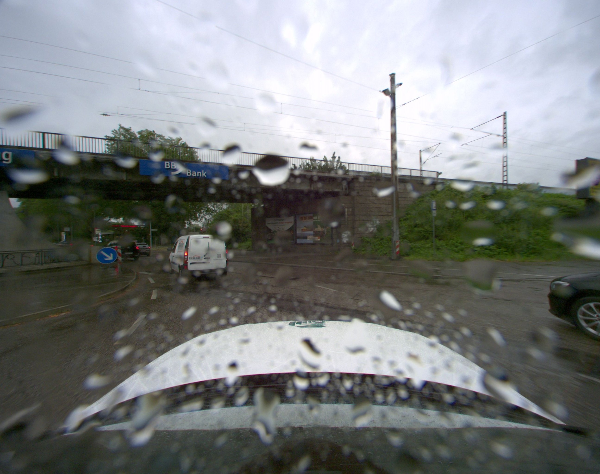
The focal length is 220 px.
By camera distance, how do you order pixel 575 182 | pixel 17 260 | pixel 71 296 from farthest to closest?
pixel 575 182, pixel 17 260, pixel 71 296

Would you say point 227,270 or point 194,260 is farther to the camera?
point 227,270

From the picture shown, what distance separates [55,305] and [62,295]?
31cm

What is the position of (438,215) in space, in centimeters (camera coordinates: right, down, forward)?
(954, -139, 1601)

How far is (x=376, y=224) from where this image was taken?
62.0 ft

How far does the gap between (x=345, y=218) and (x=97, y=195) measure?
20.4m

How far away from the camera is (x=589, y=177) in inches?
616

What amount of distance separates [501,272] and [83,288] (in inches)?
624

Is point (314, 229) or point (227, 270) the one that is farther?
point (314, 229)

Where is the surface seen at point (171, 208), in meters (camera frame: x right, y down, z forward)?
(-22.02, -4.43, 37.37)

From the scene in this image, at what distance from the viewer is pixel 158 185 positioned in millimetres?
17732

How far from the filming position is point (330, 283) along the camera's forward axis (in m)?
7.67

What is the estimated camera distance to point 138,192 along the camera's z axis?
56.8 feet

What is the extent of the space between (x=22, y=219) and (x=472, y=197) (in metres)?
29.7

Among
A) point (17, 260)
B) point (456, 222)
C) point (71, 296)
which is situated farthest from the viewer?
point (456, 222)

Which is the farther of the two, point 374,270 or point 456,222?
point 456,222

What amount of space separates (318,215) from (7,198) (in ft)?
62.5

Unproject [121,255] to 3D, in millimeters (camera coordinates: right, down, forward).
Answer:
(-6951, 743, 8551)

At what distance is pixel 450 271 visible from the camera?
981cm

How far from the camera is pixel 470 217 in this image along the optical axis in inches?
606

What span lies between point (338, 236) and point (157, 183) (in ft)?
43.9

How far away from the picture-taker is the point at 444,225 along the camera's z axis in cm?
1559

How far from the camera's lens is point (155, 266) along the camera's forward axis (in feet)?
29.5
